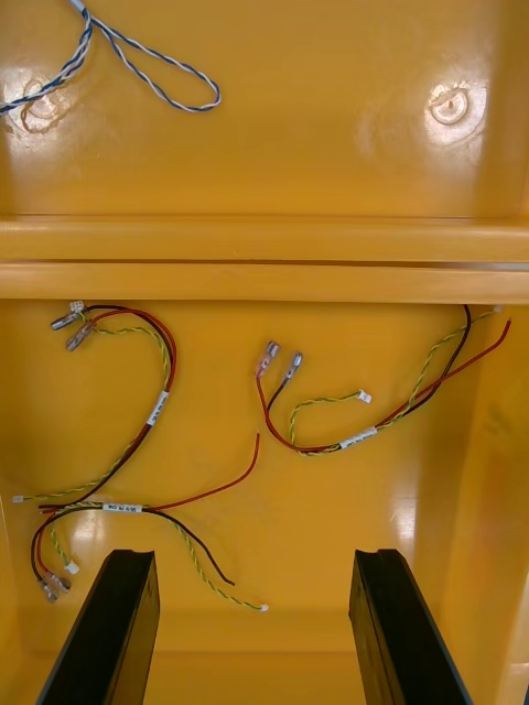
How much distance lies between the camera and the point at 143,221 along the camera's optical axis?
186 mm

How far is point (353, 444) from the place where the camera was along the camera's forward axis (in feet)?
0.880

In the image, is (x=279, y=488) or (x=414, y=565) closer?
(x=279, y=488)

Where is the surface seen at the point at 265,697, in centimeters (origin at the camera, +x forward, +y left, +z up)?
(29.1, -0.7, -23.4)

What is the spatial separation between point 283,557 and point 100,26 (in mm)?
324

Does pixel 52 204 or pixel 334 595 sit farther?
pixel 334 595

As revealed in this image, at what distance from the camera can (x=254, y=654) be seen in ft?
1.032

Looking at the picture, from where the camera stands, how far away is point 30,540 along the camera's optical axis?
0.937 feet

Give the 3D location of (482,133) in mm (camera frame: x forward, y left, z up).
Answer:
(226, -119, 115)

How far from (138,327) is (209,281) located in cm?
8.6

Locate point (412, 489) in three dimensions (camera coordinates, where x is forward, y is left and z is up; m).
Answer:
(0.283, -0.103, -0.090)

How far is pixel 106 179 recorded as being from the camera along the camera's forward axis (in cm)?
22.8

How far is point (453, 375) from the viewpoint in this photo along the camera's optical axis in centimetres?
26.2

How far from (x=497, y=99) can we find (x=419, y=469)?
0.706ft

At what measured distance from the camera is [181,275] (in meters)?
0.179

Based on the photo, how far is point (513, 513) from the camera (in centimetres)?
23.5

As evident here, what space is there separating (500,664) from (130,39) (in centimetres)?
38.5

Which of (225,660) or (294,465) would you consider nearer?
(294,465)

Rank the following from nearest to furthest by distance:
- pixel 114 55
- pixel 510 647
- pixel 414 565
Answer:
pixel 114 55, pixel 510 647, pixel 414 565

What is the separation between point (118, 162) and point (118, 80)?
38 mm

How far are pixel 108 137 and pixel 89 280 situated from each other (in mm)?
92

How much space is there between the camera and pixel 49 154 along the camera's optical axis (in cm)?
22.4

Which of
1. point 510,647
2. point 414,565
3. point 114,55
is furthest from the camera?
point 414,565
